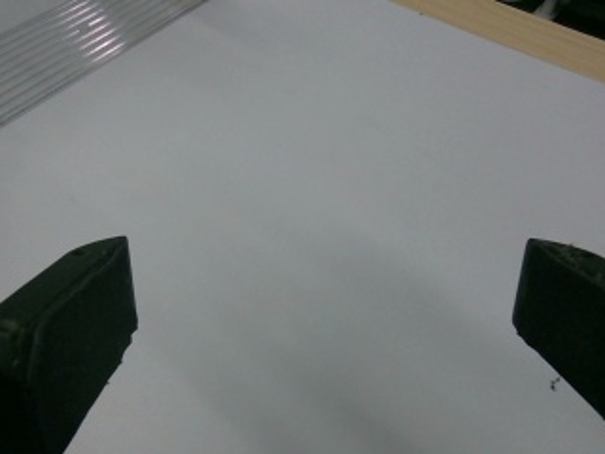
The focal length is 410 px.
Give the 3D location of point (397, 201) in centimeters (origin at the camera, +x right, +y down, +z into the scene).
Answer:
(5.6, -1.5, 24.3)

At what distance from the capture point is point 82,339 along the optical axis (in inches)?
2.67

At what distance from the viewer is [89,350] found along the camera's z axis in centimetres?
7.0

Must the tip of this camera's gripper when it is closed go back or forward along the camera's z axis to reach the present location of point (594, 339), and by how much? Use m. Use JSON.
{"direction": "back", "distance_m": 0.037}

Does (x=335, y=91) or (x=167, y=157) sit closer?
(x=167, y=157)

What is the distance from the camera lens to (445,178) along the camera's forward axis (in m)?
0.25

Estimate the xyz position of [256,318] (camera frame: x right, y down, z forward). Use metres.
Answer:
(-0.023, 0.046, 0.203)

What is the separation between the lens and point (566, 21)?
138.7 cm

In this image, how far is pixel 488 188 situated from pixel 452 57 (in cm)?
12.3

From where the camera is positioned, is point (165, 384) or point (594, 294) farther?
point (165, 384)

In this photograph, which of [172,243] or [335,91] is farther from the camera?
[335,91]

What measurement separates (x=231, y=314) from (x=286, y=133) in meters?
0.13

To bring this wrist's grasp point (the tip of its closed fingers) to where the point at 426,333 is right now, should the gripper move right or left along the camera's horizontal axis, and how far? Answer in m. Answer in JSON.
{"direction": "right", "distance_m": 0.056}

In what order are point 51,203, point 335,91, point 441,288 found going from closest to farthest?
point 441,288 < point 51,203 < point 335,91

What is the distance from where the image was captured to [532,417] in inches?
7.24

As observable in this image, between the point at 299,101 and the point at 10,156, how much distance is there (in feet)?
0.63

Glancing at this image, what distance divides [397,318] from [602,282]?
0.14 meters

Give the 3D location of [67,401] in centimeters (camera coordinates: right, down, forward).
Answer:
(-3.8, 2.8, 6.4)

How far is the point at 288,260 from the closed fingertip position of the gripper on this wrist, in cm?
11.0

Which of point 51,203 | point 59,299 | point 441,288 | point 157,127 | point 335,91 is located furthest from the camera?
point 335,91

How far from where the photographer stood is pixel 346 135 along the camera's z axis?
0.27 m

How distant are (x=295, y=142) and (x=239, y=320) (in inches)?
4.79

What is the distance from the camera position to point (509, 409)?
0.18 metres

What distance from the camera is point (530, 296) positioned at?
0.09 metres

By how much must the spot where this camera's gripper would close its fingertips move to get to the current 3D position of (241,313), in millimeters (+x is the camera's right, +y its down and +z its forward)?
(-35, 35, 92)

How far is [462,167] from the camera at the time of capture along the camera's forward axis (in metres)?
0.26
